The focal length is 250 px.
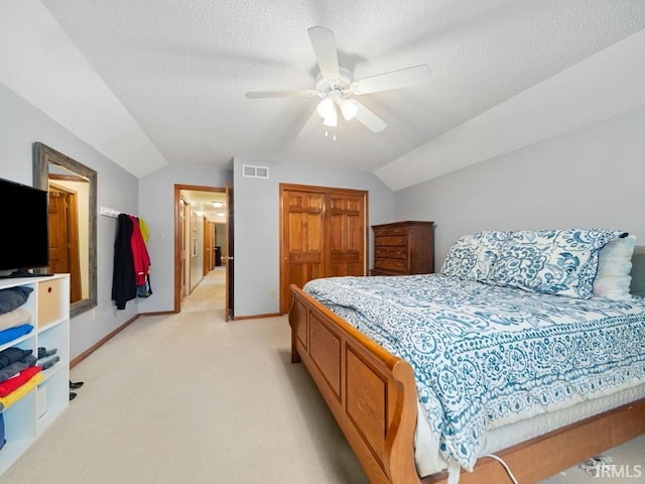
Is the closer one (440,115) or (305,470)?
(305,470)

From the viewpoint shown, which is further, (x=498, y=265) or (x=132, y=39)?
(x=498, y=265)

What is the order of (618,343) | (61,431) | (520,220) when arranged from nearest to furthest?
(618,343)
(61,431)
(520,220)

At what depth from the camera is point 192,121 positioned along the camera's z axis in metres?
2.63

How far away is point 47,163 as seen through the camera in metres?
1.96

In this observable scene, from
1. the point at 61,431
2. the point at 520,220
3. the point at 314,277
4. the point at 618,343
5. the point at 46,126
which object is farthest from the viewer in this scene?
the point at 314,277

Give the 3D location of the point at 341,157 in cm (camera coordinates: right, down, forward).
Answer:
(28, -126, 377)

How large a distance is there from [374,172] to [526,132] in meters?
2.29

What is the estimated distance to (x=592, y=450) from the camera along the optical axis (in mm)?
1239

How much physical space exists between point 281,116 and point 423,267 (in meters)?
2.69

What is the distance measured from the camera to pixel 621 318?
4.16 ft

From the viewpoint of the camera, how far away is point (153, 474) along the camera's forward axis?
4.09 ft

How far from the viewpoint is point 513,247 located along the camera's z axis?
2053mm

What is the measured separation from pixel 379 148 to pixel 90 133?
319 cm

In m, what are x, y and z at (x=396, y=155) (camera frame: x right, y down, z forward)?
(1.09, -1.26, 3.69)

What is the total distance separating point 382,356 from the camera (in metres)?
0.91

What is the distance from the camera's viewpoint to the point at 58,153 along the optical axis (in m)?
2.10

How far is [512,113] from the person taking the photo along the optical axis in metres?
2.35

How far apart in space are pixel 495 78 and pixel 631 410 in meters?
2.25

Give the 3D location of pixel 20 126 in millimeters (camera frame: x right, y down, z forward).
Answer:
(-2068, -791, 1726)

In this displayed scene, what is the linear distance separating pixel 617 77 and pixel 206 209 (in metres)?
8.59

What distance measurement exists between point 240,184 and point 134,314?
8.14 ft

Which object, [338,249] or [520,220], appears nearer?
[520,220]
